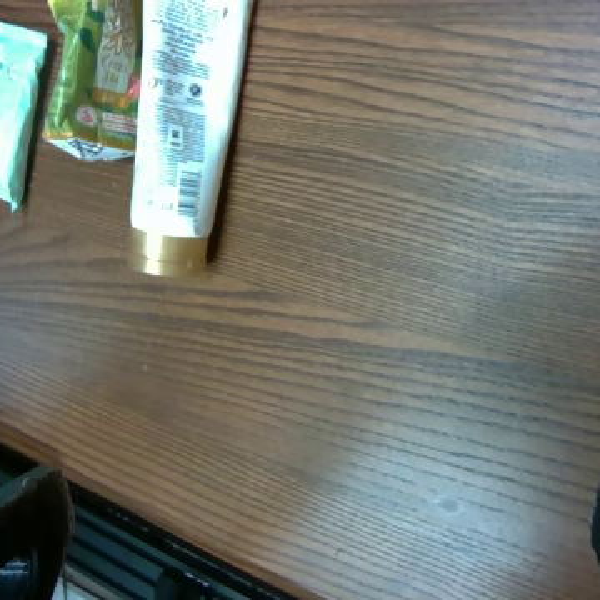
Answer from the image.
The green packet at (90,124) lies to the gripper's left.
The green packet at (90,124) lies at roughly 13.1 in from the camera.
